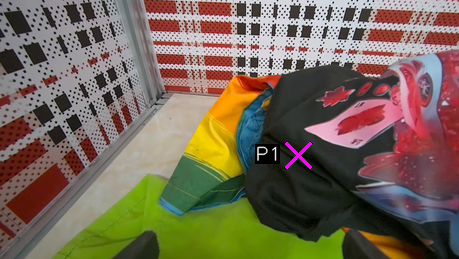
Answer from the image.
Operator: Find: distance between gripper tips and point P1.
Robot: 3.2 in
